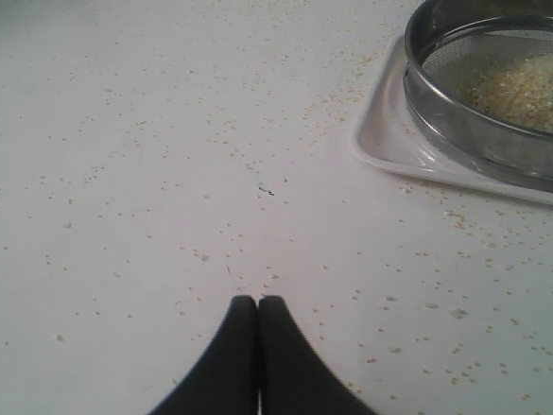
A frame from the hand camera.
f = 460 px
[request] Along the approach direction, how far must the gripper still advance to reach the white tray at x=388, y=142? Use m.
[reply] 0.238m
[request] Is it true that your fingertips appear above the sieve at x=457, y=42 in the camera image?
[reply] No
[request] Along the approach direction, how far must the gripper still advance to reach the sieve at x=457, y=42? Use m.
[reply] 0.323m
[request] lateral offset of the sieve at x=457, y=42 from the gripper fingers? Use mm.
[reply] 175mm to the right
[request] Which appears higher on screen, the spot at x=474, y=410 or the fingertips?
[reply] The fingertips
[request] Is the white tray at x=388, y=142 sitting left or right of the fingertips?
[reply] Right
